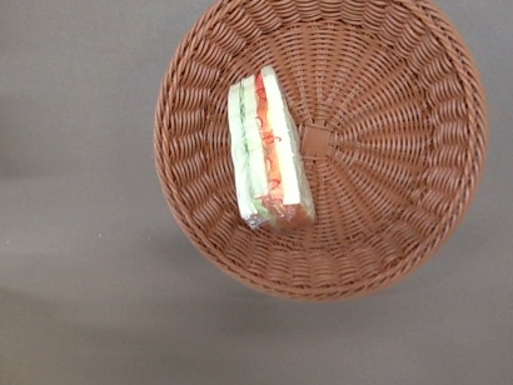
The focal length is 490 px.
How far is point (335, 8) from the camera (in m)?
0.425
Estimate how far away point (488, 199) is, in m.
0.485
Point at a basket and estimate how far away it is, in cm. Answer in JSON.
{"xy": [397, 103], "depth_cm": 45.0}
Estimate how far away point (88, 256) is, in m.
0.526
